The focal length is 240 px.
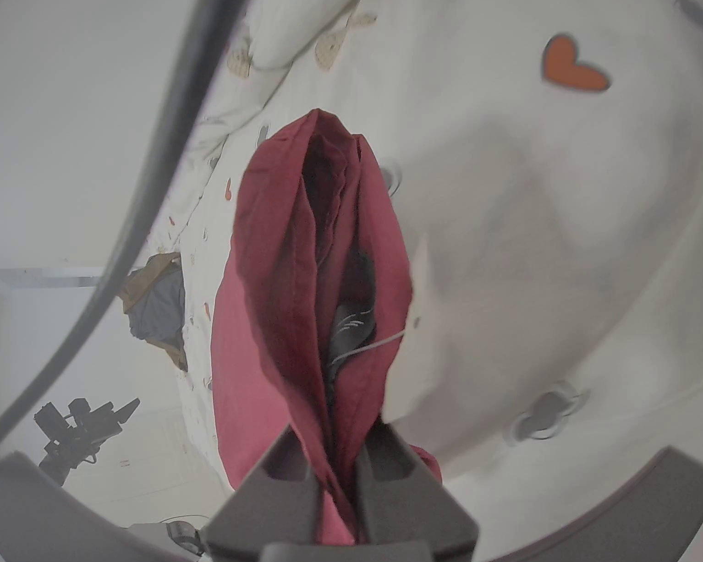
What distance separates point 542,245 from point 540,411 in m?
0.084

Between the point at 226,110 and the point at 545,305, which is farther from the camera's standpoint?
the point at 226,110

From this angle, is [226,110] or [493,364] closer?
[493,364]

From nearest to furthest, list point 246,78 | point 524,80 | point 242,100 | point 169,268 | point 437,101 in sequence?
1. point 524,80
2. point 437,101
3. point 246,78
4. point 242,100
5. point 169,268

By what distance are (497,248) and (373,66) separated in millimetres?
171

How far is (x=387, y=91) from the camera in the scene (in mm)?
145

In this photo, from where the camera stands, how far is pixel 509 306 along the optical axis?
107mm

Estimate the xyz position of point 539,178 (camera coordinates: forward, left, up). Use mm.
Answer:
(94, -94, 49)

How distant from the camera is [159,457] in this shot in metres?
1.761

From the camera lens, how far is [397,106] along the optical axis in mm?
141

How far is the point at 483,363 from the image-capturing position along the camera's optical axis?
4.55 inches

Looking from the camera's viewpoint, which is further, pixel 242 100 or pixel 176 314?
pixel 176 314

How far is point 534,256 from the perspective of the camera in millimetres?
99

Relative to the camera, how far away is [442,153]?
0.126 meters

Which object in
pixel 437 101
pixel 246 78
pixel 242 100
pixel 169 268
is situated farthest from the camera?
pixel 169 268

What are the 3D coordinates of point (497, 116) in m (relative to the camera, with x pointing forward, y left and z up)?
(0.102, -0.082, 0.089)

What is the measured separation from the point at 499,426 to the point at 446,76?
0.212 m

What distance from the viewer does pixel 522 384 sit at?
0.337 feet

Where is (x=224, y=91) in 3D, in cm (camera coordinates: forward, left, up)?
(25.4, 18.2, 27.2)

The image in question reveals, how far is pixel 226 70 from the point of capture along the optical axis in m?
0.227

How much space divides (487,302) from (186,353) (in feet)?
3.097

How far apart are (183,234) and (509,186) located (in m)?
0.887

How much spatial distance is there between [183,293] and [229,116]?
627 millimetres
